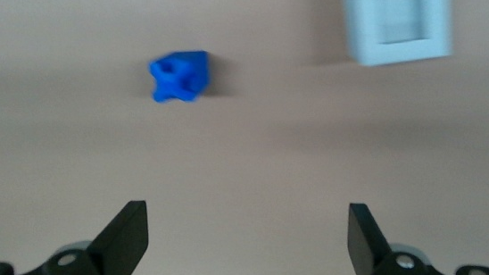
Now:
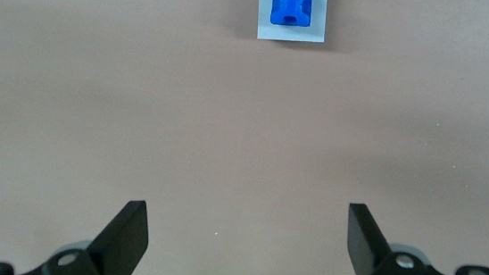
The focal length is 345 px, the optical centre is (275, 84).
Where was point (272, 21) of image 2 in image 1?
[379, 42]
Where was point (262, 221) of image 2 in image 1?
hidden
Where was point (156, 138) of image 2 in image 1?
[236, 202]
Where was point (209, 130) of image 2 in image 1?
[298, 180]
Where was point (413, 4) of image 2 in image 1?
out of view
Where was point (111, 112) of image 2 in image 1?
[177, 182]
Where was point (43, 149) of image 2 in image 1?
hidden
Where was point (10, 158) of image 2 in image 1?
hidden
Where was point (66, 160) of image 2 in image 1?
hidden
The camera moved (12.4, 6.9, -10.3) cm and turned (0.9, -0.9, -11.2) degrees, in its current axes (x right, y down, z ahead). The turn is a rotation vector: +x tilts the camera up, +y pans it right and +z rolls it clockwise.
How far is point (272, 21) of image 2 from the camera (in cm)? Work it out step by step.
Same point in image 1: (379, 42)
Lens distortion: small
With the camera's turn undone = (379, 42) rotated by (-0.9, 0.9, 11.2) degrees = (390, 69)
Parallax in x = 390 - 272 = 118 px
Pixels from centre = 390 - 275 = 115 px
Depth = (focal length * move right - pixels from centre * move ahead) / parallax = (345 * 12.4 - 115 * (-10.3)) / 118 = (4278 - (-1184.5)) / 118 = 5462.5 / 118 = 46.3 cm
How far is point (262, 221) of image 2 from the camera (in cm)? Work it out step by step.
Same point in image 1: hidden, so can't triangulate
Depth by eye: about 60.8 cm
